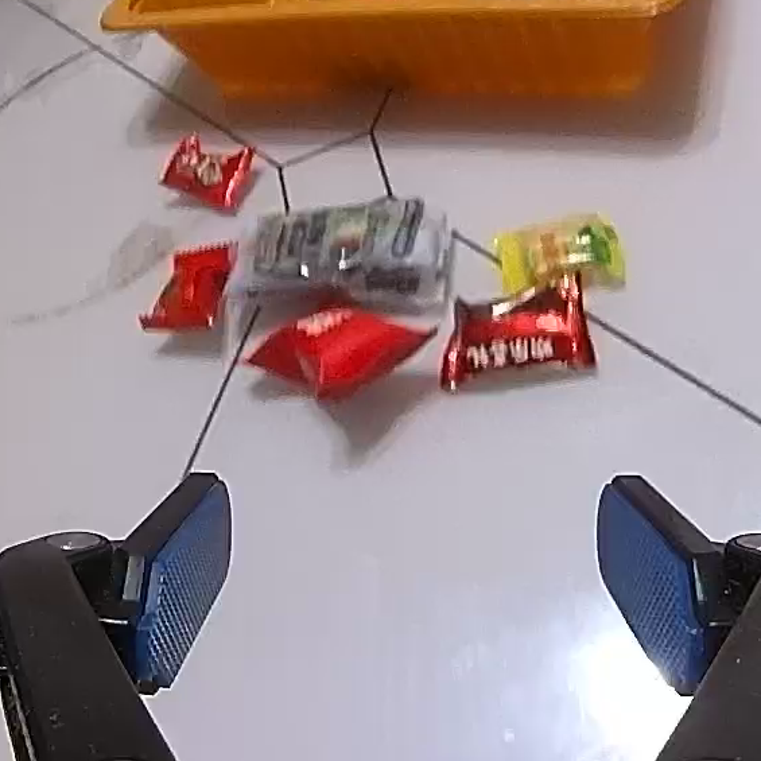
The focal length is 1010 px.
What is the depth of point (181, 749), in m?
0.295
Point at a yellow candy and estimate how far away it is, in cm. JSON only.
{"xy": [556, 247], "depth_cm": 36.8}
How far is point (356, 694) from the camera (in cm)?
29.4
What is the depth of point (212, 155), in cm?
45.7
